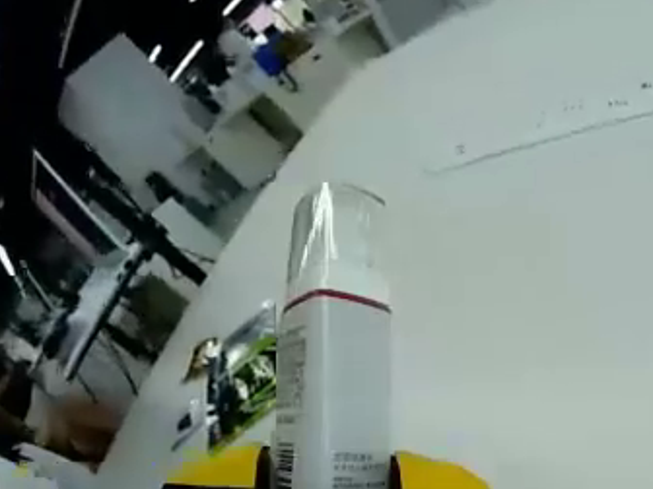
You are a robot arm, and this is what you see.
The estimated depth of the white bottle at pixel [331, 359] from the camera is 10.1 cm.
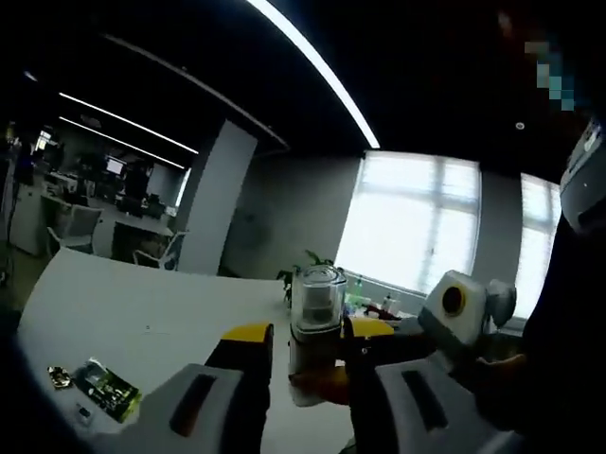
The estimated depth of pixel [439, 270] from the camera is 194.8 cm.
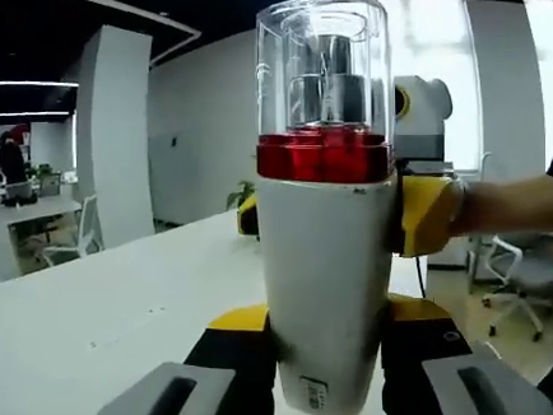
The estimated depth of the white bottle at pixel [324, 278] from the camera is 7.2 cm.
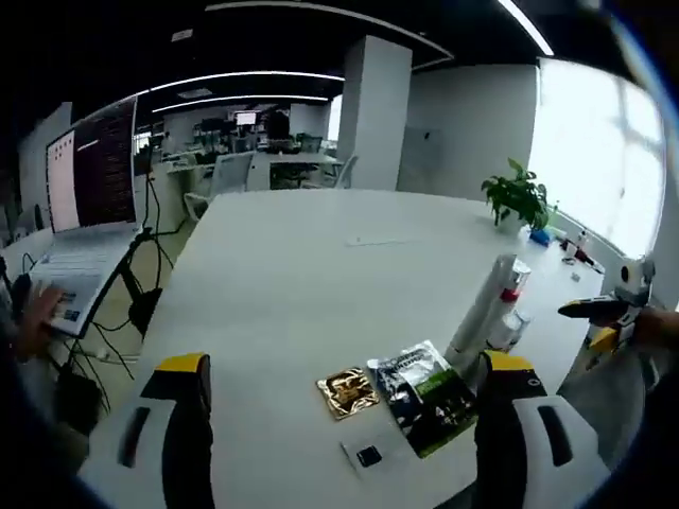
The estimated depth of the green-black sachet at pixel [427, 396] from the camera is 23.9 cm.
